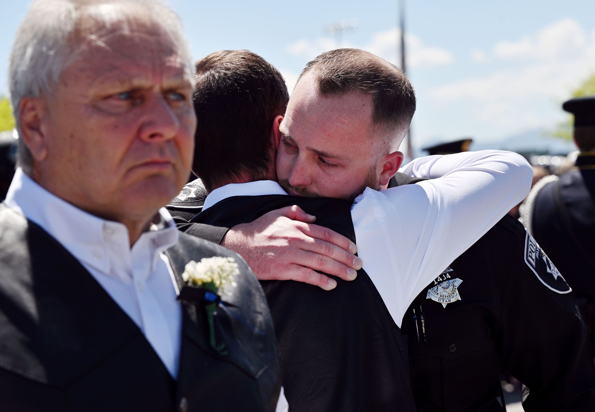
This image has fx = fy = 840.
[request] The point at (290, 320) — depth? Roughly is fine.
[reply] 1.2m
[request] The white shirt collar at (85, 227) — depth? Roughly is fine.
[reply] 1.0m
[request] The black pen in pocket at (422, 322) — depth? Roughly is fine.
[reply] 1.3m
